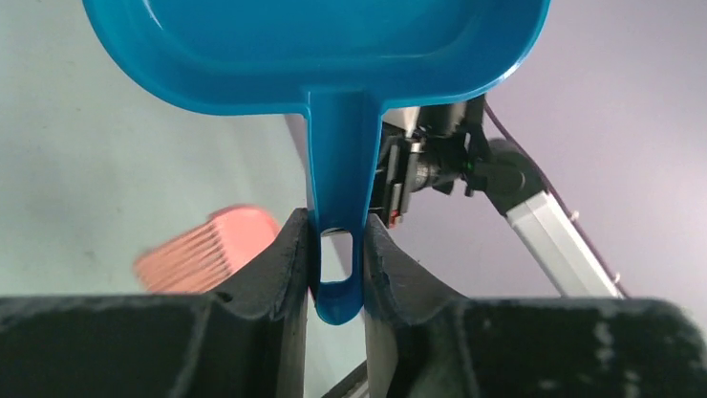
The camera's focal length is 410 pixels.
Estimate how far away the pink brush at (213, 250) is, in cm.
30.7
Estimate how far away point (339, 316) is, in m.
0.130
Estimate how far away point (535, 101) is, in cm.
89.0
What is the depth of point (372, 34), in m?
0.124
